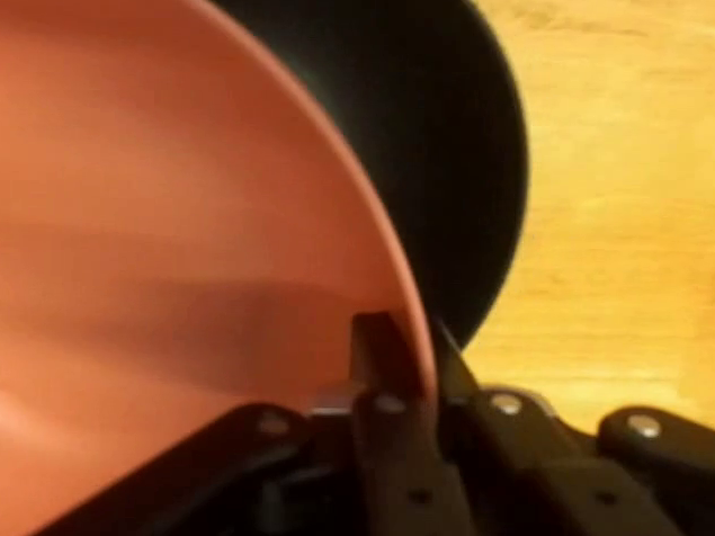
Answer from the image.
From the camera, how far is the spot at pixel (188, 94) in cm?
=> 17.3 centimeters
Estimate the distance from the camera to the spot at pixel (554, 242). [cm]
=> 35.8 centimeters
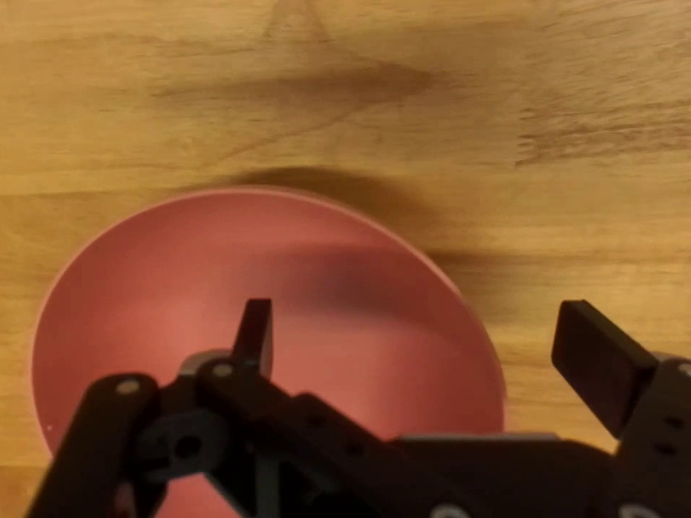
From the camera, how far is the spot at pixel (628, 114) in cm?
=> 20.9 centimeters
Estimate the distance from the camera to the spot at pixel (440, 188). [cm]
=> 22.2 centimeters
